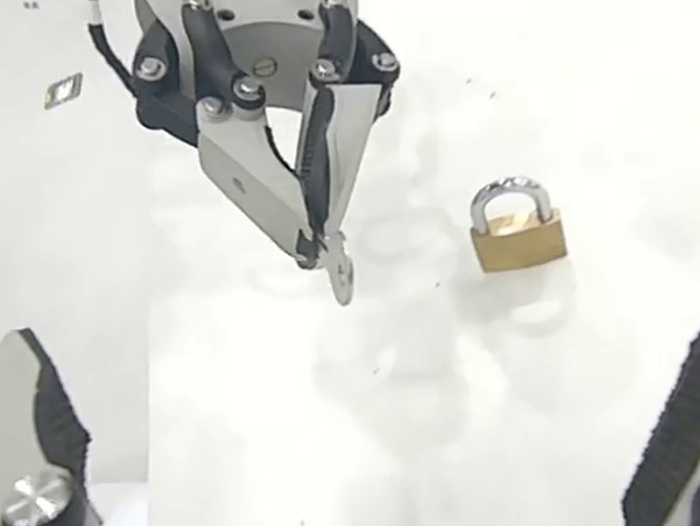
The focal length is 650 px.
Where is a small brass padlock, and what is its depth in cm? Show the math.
Pixel: (511, 238)
Opposite edges: (470, 232), (559, 214)
Size in pixels = √((559 − 470)² + (232 − 214)²) = 91 px
Actual size ≈ 4.3 cm
Distance = focal length × actual size / size in pixels = 650 × 4.3 / 91 = 30.7 cm
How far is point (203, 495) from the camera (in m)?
0.341
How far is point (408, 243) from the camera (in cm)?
37.8
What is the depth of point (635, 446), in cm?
27.6
